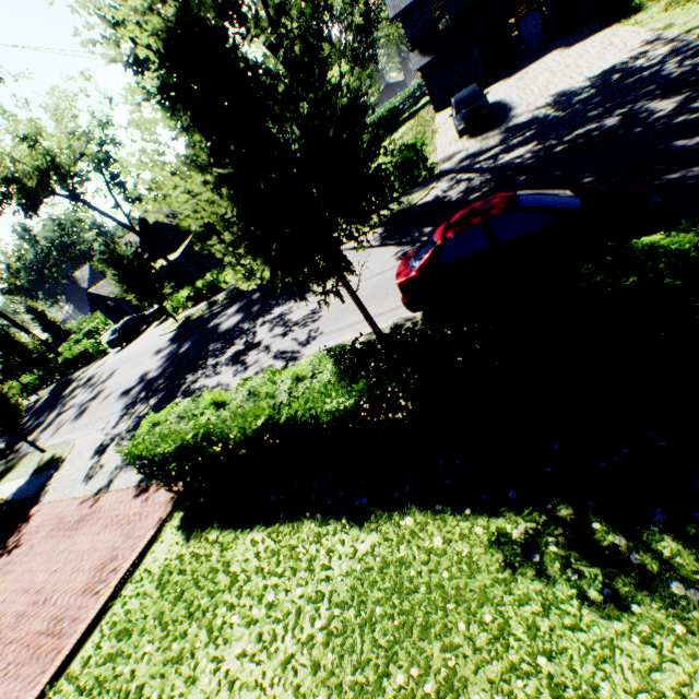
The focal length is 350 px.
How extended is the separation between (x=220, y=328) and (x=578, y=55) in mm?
23583

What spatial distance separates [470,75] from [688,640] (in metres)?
33.6

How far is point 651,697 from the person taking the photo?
2.41 meters

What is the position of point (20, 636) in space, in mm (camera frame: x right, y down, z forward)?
(-6345, 5524, 6734)

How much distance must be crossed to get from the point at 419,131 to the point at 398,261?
64.9 ft

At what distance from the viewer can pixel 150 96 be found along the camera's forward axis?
467cm

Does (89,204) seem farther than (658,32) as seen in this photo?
Yes

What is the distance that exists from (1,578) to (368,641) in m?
11.3

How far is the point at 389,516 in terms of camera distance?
468cm

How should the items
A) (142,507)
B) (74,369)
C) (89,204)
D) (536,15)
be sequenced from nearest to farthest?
(142,507) → (89,204) → (536,15) → (74,369)

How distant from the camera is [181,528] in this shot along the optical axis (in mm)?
7055

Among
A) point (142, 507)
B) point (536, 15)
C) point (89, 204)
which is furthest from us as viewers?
point (536, 15)

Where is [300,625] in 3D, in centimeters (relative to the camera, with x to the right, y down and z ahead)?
(-57, 321, 407)

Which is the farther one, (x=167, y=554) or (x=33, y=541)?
(x=33, y=541)

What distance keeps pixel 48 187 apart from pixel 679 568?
29.6 metres

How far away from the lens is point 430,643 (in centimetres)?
329

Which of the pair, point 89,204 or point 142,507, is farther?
point 89,204

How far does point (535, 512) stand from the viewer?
148 inches

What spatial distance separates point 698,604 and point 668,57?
18487mm

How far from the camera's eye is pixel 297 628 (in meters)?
4.11

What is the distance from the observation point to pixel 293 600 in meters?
4.36

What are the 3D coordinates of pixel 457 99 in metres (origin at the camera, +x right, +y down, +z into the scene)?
(5.98, -13.87, 19.42)

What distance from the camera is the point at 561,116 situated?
1412cm
